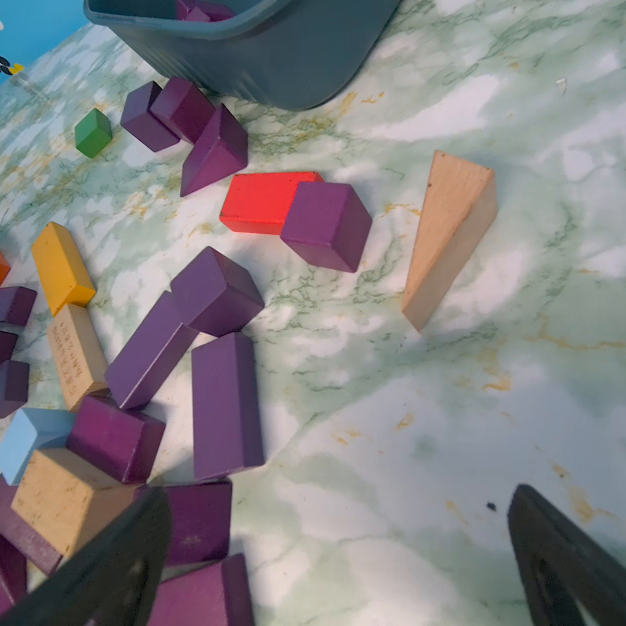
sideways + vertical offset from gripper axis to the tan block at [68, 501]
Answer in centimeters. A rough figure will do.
Left 12cm, down 6cm
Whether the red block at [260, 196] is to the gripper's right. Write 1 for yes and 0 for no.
0
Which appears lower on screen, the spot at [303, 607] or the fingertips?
The spot at [303, 607]
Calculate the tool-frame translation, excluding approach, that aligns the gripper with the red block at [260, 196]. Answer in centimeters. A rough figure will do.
Left 4cm, up 5cm
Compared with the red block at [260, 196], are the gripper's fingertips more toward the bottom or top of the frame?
Bottom
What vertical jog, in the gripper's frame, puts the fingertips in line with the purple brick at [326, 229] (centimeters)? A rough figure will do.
Up 5cm
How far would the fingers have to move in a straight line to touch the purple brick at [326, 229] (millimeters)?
99mm
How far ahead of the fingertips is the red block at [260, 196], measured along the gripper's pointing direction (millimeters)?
137mm
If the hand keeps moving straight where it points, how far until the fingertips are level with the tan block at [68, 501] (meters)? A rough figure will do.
0.05m
